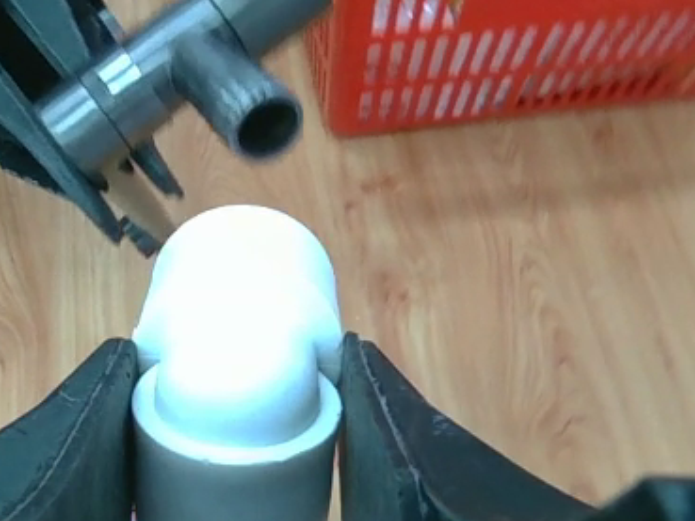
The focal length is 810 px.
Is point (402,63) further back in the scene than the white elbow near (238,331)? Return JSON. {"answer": true}
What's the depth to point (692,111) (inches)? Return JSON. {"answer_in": 26.3}
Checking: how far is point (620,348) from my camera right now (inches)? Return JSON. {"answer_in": 21.7}
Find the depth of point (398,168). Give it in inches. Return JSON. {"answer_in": 23.7}
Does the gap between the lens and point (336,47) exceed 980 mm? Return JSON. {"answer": false}
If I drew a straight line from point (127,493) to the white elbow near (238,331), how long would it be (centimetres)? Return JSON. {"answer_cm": 3.0}
